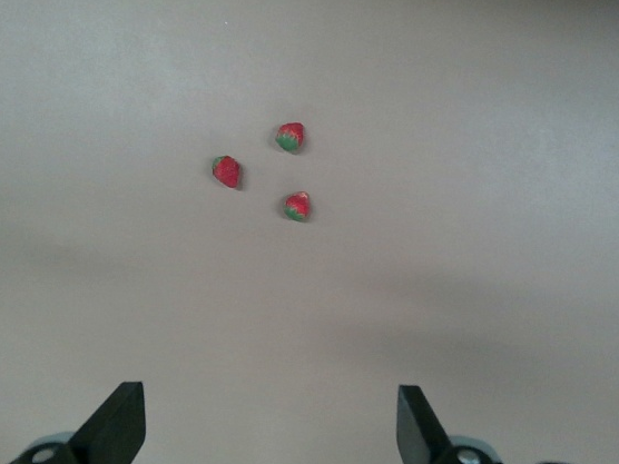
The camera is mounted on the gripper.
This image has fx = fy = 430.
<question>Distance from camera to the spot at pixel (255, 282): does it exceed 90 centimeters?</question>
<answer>no</answer>
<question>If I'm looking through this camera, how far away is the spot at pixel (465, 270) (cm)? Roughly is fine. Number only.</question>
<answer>56</answer>
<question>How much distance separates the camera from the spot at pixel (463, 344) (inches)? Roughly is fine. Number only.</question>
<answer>23</answer>
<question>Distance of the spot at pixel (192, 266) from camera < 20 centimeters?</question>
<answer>no</answer>
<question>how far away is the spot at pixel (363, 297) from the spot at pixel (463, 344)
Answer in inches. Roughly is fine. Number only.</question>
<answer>6</answer>
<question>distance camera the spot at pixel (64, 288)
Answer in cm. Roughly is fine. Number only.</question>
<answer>57</answer>
